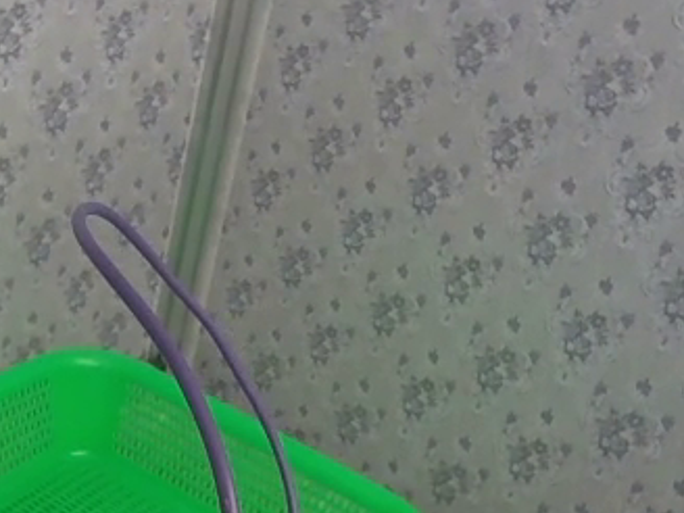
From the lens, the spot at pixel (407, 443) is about 82.5 cm away.
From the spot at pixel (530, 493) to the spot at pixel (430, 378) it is 13.6 cm.
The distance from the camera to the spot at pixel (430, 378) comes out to 79.9 cm.
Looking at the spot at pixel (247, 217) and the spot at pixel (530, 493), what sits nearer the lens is the spot at pixel (530, 493).
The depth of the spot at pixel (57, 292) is 79.0 cm.
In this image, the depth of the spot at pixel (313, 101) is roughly 81.9 cm.
